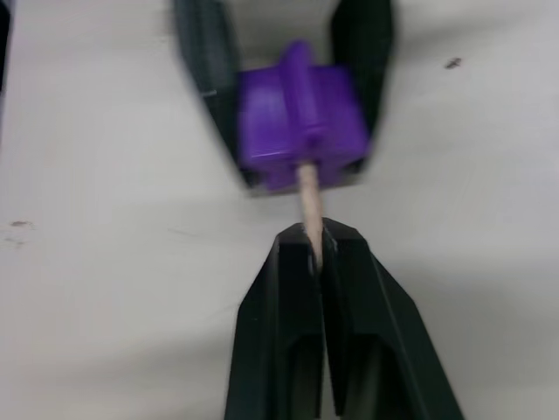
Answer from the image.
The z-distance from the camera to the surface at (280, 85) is 3.8 inches.
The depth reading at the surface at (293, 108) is 3.6 inches.
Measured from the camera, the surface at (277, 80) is 3.9 inches away.
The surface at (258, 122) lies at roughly 3.7 inches from the camera.
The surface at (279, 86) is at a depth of 3.8 inches.
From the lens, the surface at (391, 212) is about 4.1 inches away.
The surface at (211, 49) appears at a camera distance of 3.6 inches.
